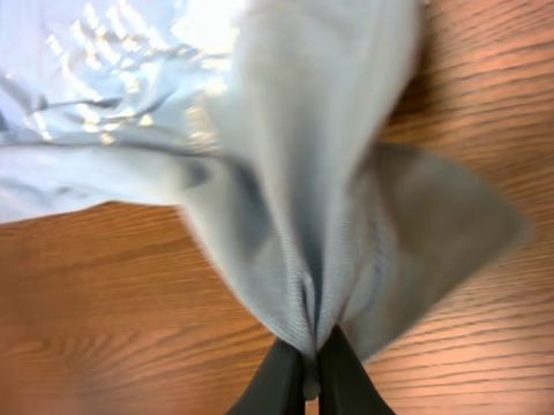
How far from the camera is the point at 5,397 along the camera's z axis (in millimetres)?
624

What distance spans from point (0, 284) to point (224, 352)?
1.193ft

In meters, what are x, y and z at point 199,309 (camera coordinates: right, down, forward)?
(-0.076, 0.101, 0.380)

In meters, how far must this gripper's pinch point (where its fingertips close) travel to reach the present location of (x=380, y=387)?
0.255

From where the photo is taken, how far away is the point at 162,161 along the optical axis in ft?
1.129

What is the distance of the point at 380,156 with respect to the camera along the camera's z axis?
263mm

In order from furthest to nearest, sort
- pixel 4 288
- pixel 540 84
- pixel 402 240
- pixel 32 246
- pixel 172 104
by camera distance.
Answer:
1. pixel 4 288
2. pixel 32 246
3. pixel 172 104
4. pixel 402 240
5. pixel 540 84

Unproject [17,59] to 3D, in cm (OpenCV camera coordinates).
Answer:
(-26.7, -15.4, 40.9)

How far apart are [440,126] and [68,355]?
52.9cm

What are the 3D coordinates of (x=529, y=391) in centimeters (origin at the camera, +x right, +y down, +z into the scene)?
(18.0, 13.2, 25.0)

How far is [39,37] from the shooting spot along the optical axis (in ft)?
1.268

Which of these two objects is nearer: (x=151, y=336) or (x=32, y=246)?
(x=151, y=336)

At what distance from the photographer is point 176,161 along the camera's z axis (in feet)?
1.106

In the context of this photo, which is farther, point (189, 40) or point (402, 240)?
point (189, 40)

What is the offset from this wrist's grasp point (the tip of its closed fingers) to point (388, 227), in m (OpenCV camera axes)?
(0.072, -0.020, 0.170)

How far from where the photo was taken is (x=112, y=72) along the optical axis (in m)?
0.354

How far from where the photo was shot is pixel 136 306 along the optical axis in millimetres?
423

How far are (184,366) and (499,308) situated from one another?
0.319m

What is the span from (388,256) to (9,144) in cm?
43.3

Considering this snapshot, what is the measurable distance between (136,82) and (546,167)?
0.329m

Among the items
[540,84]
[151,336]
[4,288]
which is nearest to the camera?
[540,84]

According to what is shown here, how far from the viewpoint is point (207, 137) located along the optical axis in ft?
1.061

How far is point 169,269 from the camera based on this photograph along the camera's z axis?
0.385m

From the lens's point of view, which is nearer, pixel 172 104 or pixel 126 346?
pixel 172 104

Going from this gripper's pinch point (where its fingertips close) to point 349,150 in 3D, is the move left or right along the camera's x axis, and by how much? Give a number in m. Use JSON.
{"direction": "right", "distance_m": 0.043}

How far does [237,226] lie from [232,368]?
0.162 meters

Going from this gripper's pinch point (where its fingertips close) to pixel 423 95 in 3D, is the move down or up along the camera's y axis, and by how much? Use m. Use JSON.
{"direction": "up", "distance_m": 0.108}
